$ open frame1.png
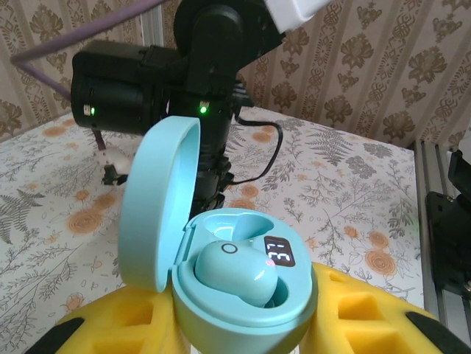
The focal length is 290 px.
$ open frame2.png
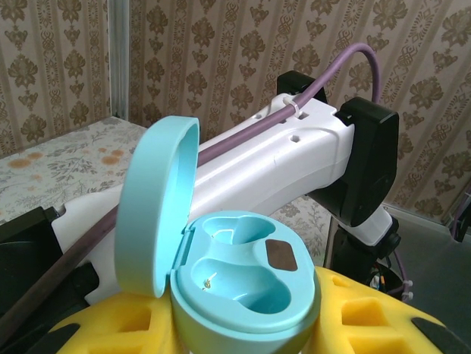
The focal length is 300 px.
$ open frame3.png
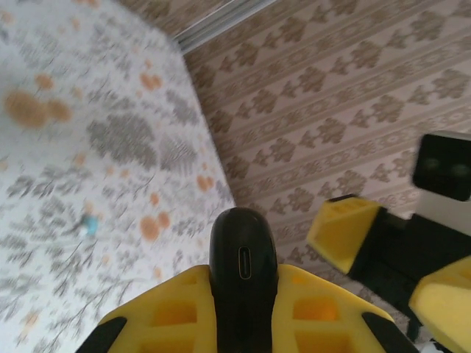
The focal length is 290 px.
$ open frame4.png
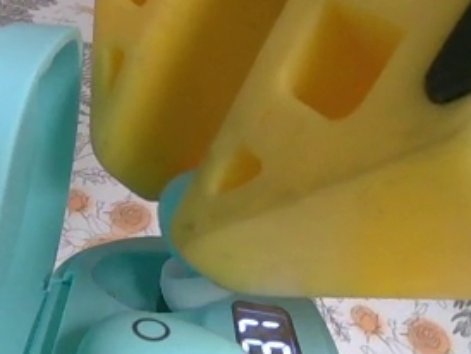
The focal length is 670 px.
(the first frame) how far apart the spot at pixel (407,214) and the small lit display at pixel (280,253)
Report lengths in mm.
about 453 mm
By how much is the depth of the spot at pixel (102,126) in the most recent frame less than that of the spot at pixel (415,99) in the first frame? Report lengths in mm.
526 mm
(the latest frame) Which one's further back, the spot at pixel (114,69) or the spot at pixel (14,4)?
the spot at pixel (14,4)
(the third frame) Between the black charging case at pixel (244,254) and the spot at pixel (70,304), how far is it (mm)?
about 299 mm
